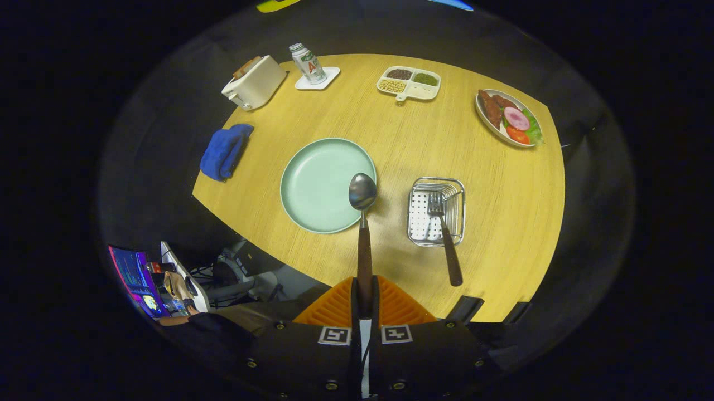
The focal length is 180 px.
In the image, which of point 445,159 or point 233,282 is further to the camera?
point 233,282

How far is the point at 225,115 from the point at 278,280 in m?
1.371

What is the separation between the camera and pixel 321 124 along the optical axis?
400mm

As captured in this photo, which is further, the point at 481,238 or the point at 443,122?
the point at 443,122

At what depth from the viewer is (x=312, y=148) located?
0.370 m

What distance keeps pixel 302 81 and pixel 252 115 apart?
21.5cm

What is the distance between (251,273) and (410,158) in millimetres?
1142

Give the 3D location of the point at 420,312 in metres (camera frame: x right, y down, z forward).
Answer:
(0.033, 0.067, 0.082)

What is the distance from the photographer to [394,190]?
34.3cm

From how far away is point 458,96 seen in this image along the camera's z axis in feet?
1.110

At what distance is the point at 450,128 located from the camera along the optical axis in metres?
0.334

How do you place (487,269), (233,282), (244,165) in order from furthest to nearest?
(233,282) > (244,165) > (487,269)

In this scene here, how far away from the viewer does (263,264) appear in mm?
993

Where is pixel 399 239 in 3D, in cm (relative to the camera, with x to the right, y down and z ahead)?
(7.1, 6.7, 32.8)

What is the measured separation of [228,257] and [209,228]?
51.2 cm

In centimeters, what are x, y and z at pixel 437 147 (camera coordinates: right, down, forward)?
(15.7, -14.4, 33.6)

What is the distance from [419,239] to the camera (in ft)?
1.035

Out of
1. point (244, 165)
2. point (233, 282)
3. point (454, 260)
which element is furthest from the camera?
point (233, 282)

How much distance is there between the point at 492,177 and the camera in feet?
0.991

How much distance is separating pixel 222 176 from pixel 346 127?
15.43 inches

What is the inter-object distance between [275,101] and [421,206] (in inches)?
22.56

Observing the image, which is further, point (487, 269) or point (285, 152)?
point (285, 152)

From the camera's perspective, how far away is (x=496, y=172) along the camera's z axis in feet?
0.987
